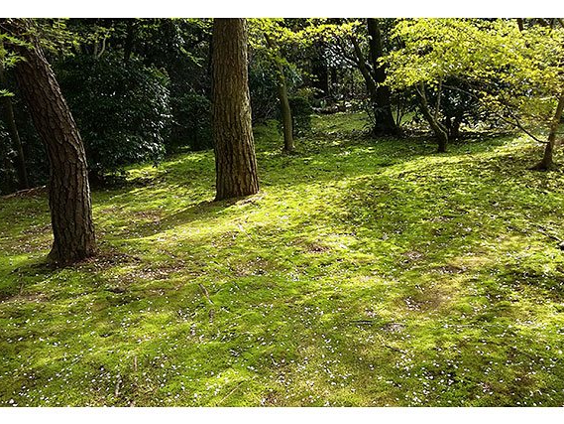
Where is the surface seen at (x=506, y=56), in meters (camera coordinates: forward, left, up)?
(5.26, -2.88, 2.00)

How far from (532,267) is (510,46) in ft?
10.7

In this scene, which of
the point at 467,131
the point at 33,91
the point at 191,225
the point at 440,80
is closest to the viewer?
the point at 33,91

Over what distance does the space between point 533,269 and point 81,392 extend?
11.4 ft

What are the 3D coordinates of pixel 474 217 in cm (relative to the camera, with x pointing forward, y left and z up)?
(459, -215, -7)

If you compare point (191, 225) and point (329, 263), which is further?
point (191, 225)

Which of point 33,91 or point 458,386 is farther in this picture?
point 33,91

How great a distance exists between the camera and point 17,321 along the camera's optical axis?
316 cm

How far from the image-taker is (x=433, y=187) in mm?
5650

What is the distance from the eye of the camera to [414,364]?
2528 millimetres

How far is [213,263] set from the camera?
4005 mm

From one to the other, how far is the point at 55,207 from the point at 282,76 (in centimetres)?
537

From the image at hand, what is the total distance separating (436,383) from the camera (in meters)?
2.37

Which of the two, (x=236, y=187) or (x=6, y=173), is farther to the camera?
(x=6, y=173)

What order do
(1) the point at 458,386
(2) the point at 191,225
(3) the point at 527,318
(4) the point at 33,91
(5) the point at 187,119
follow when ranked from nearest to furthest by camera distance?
(1) the point at 458,386 < (3) the point at 527,318 < (4) the point at 33,91 < (2) the point at 191,225 < (5) the point at 187,119

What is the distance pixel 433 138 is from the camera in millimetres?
8649

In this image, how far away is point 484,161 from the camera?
6.55 meters

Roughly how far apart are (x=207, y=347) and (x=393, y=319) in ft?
4.33

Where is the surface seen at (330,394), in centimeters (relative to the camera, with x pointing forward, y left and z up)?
(237, -28, -104)

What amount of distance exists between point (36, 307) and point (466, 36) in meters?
6.07

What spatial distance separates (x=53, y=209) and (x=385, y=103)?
7421 millimetres

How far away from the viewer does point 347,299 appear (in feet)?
10.9

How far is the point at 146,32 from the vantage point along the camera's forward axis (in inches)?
379
